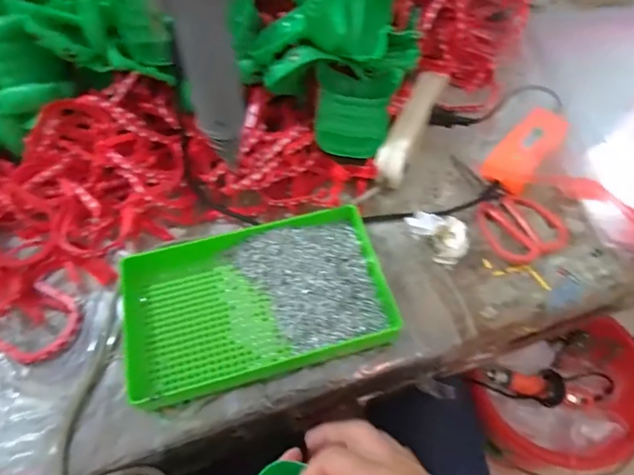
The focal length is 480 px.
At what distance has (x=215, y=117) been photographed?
13.09 inches

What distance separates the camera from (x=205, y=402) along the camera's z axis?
17.46 inches

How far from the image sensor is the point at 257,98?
0.534 meters

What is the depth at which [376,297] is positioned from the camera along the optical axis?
471mm

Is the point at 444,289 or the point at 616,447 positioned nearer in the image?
the point at 444,289

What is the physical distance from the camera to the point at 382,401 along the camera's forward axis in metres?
0.607

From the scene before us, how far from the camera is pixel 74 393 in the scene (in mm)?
443

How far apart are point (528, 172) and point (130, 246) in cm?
45.9

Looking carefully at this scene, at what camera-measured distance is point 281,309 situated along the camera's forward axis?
0.467 meters

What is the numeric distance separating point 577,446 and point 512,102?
60.8 centimetres

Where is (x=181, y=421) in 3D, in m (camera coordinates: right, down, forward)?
(-0.122, 0.167, 0.434)

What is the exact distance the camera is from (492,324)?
18.48 inches

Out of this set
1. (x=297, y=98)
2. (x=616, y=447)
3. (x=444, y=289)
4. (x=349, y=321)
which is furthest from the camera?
(x=616, y=447)

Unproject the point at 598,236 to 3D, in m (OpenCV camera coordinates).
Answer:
(0.304, -0.001, 0.518)

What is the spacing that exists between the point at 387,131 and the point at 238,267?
22.7 cm

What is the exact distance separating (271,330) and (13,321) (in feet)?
0.866

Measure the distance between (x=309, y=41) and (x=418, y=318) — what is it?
0.303m

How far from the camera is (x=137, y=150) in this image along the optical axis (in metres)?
0.505

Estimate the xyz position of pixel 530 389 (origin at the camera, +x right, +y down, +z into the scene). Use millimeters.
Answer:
(375, 268, 844)

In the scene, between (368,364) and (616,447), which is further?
(616,447)

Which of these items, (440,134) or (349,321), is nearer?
(349,321)

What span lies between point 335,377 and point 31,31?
0.445 metres

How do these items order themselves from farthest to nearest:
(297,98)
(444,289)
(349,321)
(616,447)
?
(616,447) → (297,98) → (444,289) → (349,321)
